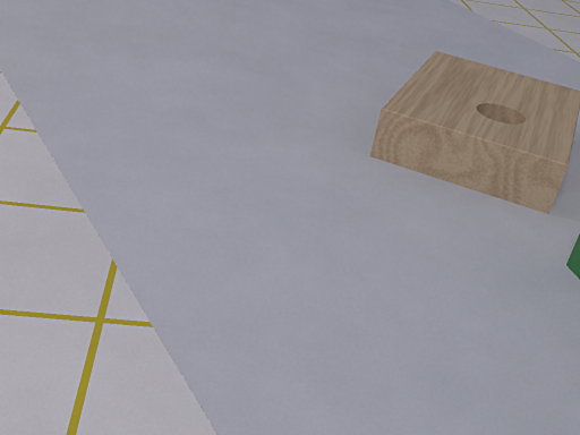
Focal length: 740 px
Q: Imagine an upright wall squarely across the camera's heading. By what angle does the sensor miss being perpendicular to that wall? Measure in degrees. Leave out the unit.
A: 59
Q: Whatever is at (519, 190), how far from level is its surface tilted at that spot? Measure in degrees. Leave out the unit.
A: 90
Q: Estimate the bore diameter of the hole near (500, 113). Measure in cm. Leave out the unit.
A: 2.4
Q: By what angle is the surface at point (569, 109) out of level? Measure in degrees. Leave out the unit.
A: 0
